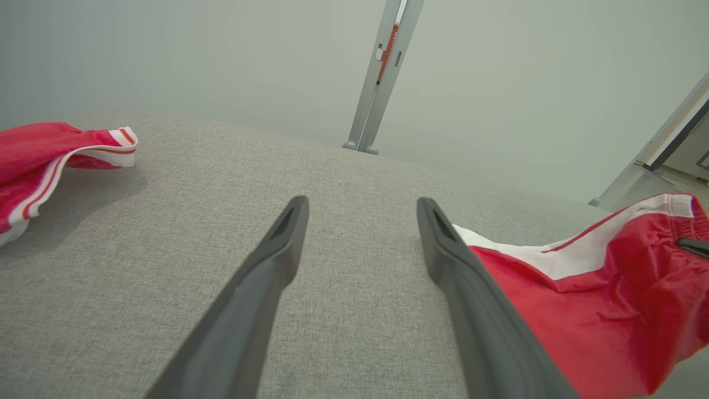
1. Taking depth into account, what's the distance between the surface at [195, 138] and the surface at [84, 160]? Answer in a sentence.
The actual distance between the surface at [195, 138] and the surface at [84, 160] is close to 14.5cm.
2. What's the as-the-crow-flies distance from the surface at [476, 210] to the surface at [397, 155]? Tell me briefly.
The surface at [476, 210] and the surface at [397, 155] are 46.1cm apart.
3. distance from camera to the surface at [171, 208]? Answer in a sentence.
Relative to the camera, the surface at [171, 208] sits at a depth of 24.0cm.
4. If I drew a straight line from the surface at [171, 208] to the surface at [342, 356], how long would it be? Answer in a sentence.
A string stretched from the surface at [171, 208] to the surface at [342, 356] would measure 19.3cm.
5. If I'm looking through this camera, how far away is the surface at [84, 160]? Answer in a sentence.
As far as I can tell, the surface at [84, 160] is 20.8cm from the camera.
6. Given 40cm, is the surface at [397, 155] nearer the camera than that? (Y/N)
N
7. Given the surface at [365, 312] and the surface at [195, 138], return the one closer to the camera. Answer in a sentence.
Comparing the surface at [365, 312] with the surface at [195, 138], the nearer to the camera is the surface at [365, 312].
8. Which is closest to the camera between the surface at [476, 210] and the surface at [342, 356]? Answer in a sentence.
In the comparison between the surface at [476, 210] and the surface at [342, 356], the closer to the camera is the surface at [342, 356].
